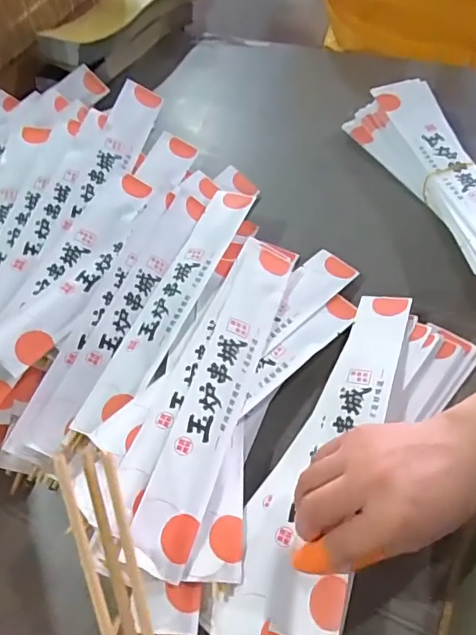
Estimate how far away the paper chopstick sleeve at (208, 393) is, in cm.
40.0
